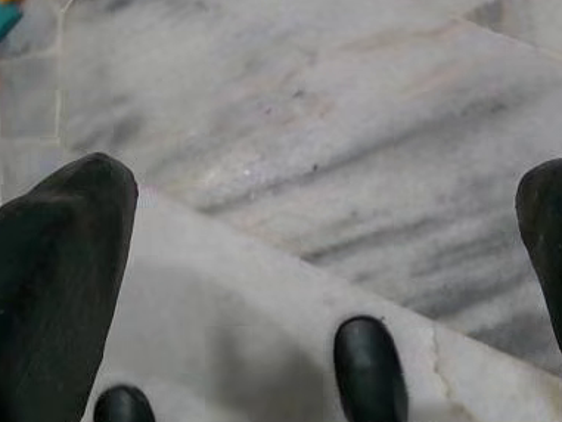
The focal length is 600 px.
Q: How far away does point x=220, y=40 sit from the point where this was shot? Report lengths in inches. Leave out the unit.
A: 27.5
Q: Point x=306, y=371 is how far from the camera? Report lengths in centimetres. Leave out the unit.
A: 66.3
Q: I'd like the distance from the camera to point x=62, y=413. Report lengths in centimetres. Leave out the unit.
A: 7.4
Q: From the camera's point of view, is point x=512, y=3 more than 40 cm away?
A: yes
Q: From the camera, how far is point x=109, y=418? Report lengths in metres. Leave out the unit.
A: 0.669
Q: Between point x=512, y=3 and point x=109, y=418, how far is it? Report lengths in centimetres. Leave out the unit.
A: 63.6
